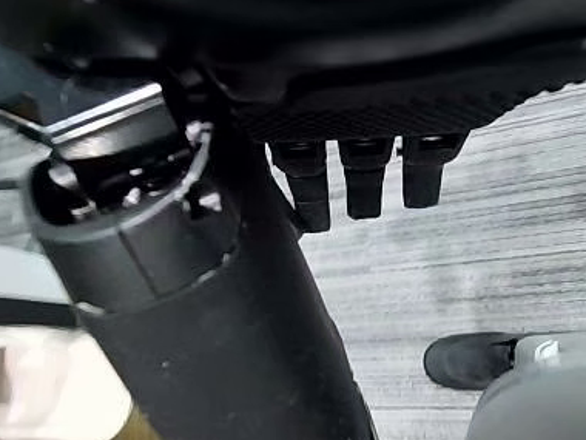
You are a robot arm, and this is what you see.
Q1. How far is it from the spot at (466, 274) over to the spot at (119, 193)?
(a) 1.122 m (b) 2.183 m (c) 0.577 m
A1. (c)

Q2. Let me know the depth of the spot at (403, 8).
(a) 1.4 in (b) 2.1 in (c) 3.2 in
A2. (b)

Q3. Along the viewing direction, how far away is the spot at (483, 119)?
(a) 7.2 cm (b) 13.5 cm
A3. (a)

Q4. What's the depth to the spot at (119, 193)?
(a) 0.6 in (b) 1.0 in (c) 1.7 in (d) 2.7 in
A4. (d)

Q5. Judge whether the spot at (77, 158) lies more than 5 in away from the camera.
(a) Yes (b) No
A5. (b)

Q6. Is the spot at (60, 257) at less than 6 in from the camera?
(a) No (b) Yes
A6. (b)

